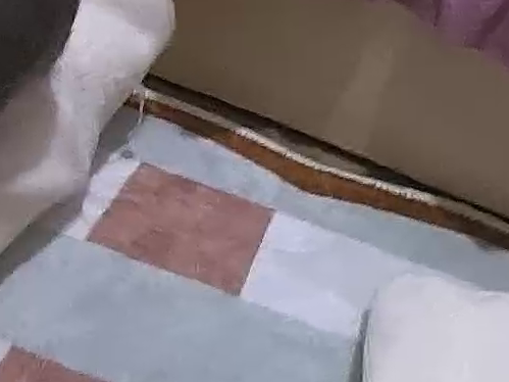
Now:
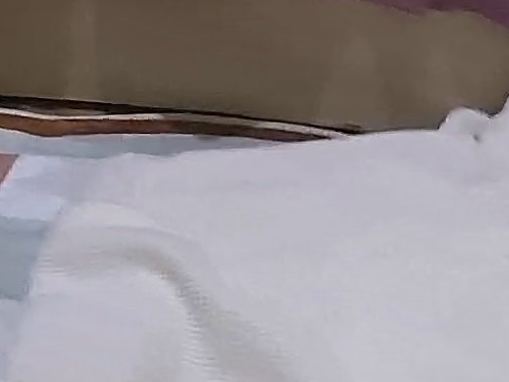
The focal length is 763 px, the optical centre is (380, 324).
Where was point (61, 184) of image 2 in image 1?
[331, 274]
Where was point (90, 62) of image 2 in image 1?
[367, 111]
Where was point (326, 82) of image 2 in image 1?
out of view
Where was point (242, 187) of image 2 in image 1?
out of view
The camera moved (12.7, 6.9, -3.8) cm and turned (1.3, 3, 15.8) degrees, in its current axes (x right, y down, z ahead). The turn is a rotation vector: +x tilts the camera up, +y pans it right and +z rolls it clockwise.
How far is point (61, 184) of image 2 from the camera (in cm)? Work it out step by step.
Same point in image 1: (331, 274)
Lens distortion: too large to triangulate
Estimated depth ≈ 37.8 cm
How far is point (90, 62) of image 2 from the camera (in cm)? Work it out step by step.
Same point in image 1: (367, 111)
Lens distortion: too large to triangulate
Estimated depth ≈ 43.9 cm
